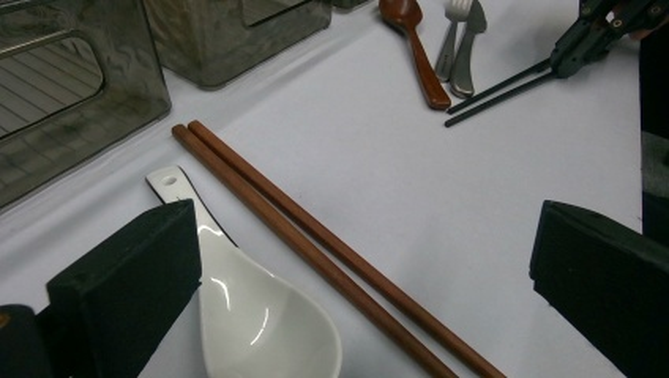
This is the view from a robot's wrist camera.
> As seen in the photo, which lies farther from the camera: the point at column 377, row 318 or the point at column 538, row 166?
The point at column 538, row 166.
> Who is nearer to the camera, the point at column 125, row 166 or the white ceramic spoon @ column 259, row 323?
The white ceramic spoon @ column 259, row 323.
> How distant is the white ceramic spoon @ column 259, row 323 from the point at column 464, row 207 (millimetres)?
120 mm.
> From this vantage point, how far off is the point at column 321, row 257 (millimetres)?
149 mm.
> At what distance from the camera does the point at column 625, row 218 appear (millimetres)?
192 mm.
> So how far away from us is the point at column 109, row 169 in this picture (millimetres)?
174 mm.
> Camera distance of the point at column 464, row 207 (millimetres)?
184 mm.
